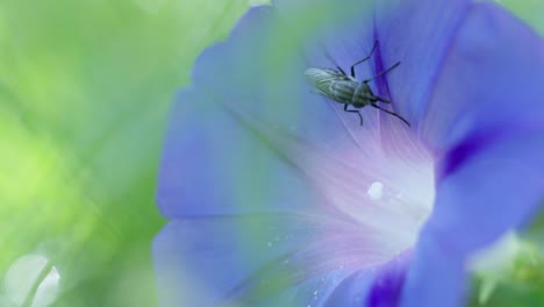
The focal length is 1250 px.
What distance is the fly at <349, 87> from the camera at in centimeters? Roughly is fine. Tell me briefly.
Around 14 cm.
